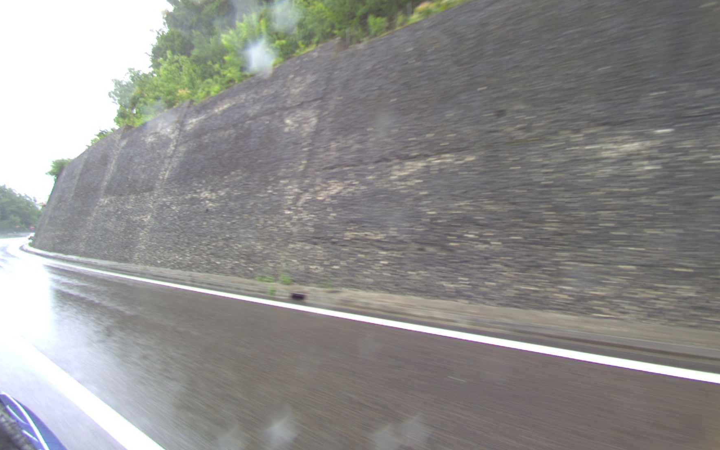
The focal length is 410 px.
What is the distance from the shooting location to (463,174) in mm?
7805

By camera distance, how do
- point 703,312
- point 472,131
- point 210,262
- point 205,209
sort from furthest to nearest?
point 205,209 → point 210,262 → point 472,131 → point 703,312

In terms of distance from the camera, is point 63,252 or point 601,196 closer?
point 601,196

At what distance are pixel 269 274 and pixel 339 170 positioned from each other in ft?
10.7

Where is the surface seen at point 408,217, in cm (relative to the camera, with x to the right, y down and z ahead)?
(100, -14, 836)

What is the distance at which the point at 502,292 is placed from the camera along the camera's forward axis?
22.2 feet

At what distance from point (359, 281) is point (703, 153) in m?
6.01

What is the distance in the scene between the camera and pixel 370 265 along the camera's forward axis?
28.4 ft

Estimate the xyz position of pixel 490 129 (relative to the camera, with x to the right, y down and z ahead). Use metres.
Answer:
(2.48, -1.75, 7.73)

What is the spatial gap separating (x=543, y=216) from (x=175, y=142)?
53.8ft

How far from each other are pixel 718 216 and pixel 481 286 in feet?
10.7

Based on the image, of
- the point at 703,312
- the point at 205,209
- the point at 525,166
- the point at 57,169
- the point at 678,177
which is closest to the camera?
the point at 703,312

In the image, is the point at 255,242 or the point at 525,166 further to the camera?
the point at 255,242

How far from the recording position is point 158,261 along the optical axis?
1557cm

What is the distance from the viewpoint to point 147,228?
57.0 feet

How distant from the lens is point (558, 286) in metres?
6.25

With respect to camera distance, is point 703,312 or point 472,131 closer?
point 703,312

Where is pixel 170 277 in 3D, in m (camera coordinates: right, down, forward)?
(-6.22, 1.67, 13.34)

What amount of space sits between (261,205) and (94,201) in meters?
18.7

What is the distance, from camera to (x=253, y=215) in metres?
12.1

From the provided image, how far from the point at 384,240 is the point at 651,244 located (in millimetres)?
4573

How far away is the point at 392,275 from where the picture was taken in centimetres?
822

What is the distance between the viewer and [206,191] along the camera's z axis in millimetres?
14671
